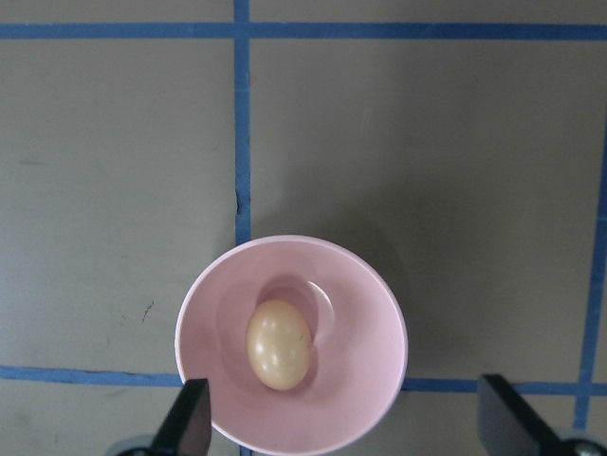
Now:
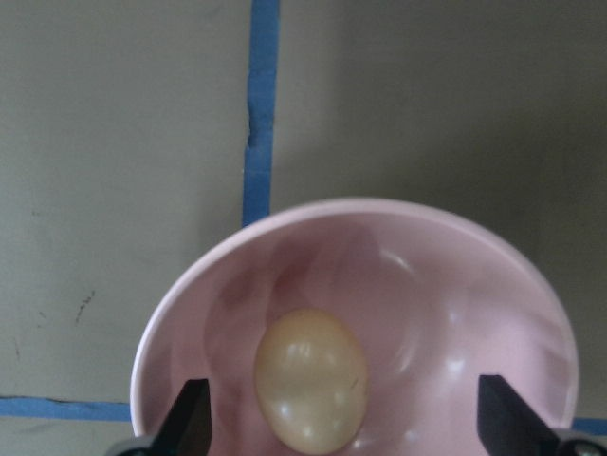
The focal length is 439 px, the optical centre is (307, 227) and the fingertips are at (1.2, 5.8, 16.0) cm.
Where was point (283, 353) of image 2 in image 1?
[260, 325]
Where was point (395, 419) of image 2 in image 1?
[327, 367]
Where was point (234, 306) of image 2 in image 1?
[233, 301]
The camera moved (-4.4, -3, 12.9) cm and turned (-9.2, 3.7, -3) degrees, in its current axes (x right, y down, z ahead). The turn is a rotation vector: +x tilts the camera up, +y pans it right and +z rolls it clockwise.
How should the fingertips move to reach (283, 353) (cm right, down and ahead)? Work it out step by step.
In image 1: (260, 325)
Lens distortion: small
Corrected for the turn = (260, 325) rotated by (9.2, -3.7, 3) degrees = (229, 250)
Shift in y = 250 − 353 = -103 px
Pixels from centre = 250 − 227 = 23 px
Depth = (focal length × move down − pixels from centre × move ahead) ÷ shift = (439 × (-3) − 23 × 12.9) ÷ (-103) = (-1317 − 296.7) ÷ (-103) = -1613.7 ÷ (-103) = 15.7 cm
Right of the camera = (x − centre x) × depth ÷ focal length = (283 − 307) × 15.7 ÷ 439 = -0.9 cm
Down from the camera = (y − centre y) × depth ÷ focal length = (353 − 227) × 15.7 ÷ 439 = 4.5 cm
Offset = (right, down, depth) − fingertips = (-0.9, 4.5, 15.7) − (1.2, 5.8, 16.0) = (-2.1, -1.3, -0.3) cm
Between the fingers? maybe
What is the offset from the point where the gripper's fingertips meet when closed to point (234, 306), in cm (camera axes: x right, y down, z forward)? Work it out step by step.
In image 1: (233, 301)
Lens distortion: small
Corrected for the turn = (233, 301) rotated by (9.2, -3.7, 3) degrees = (203, 226)
Shift in y = 226 − 306 = -80 px
Pixels from centre = 226 − 227 = -1 px
Depth = (focal length × move down − pixels from centre × move ahead) ÷ shift = (439 × (-3) − (-1) × 12.9) ÷ (-80) = (-1317 − (-12.9)) ÷ (-80) = -1304.1 ÷ (-80) = 16.3 cm
Right of the camera = (x − centre x) × depth ÷ focal length = (234 − 307) × 16.3 ÷ 439 = -2.7 cm
Down from the camera = (y − centre y) × depth ÷ focal length = (306 − 227) × 16.3 ÷ 439 = 2.9 cm
Offset = (right, down, depth) − fingertips = (-2.7, 2.9, 16.3) − (1.2, 5.8, 16.0) = (-3.9, -2.9, 0.3) cm
Between the fingers? no
